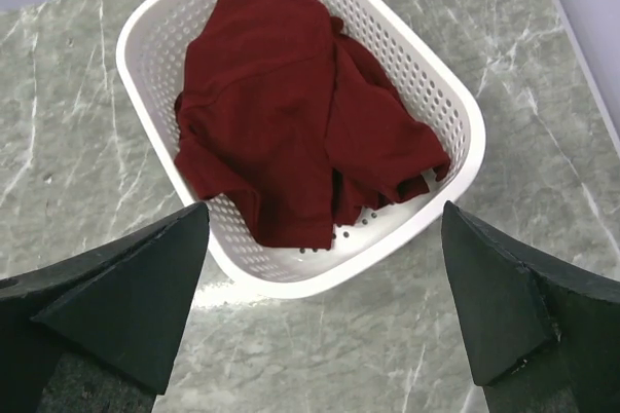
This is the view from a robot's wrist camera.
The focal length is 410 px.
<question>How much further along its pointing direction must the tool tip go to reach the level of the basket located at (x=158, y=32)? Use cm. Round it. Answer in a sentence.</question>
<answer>For the fingertips to be even with the basket located at (x=158, y=32), the arm must advance 30cm.</answer>
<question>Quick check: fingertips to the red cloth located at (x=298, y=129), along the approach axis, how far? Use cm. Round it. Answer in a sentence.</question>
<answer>The forward distance from the fingertips along the approach axis to the red cloth located at (x=298, y=129) is 19cm.</answer>
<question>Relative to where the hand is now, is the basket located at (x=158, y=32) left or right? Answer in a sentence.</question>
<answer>For alignment with the basket located at (x=158, y=32), the direction of travel is left.</answer>
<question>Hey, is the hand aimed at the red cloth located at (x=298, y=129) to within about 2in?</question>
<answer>no</answer>
